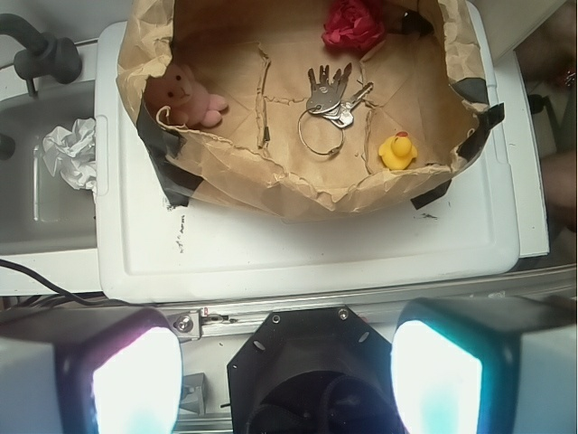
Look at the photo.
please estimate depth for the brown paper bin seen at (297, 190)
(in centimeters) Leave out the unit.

16.3

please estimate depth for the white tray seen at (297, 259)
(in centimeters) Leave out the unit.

28.5

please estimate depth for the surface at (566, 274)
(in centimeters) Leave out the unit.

27.8

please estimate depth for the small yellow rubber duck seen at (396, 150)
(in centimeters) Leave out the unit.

26.7

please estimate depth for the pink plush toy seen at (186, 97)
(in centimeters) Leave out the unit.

25.2

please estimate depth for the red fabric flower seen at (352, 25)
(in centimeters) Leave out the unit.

26.7

